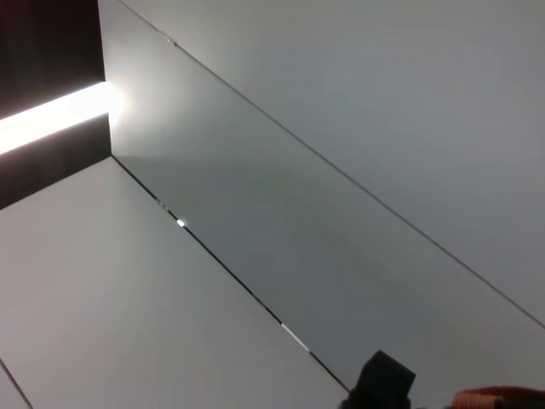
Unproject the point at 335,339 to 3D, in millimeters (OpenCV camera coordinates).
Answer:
(99, 230, 889)

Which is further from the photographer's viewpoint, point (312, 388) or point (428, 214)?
point (312, 388)

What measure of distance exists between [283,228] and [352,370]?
278 millimetres

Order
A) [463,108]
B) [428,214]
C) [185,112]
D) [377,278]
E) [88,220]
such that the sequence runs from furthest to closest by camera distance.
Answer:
[88,220] > [185,112] > [377,278] > [428,214] > [463,108]

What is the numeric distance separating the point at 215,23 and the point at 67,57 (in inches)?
66.53

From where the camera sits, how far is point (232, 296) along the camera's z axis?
1.01 m

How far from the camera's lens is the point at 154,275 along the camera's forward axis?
3.345 ft

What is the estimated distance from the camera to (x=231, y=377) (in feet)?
2.97

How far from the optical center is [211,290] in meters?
1.01

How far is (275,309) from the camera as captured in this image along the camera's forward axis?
981 millimetres

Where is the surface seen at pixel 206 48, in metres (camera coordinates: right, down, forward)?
(-0.106, -0.234, 0.767)

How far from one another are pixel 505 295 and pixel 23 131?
43.47 inches

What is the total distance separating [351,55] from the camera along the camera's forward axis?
0.59 metres

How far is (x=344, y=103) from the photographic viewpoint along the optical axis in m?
0.63

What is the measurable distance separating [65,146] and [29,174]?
0.786 feet

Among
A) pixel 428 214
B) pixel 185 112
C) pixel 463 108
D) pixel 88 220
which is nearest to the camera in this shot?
pixel 463 108

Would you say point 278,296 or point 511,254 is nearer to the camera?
point 511,254

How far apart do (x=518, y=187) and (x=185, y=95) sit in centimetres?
55.0

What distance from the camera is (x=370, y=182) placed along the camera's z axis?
663mm

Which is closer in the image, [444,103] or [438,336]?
[444,103]

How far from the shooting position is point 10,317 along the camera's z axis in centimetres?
92.4

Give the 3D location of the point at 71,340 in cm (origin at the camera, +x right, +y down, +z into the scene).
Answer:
(-36.2, 23.6, 91.0)

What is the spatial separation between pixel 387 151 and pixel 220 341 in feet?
1.68
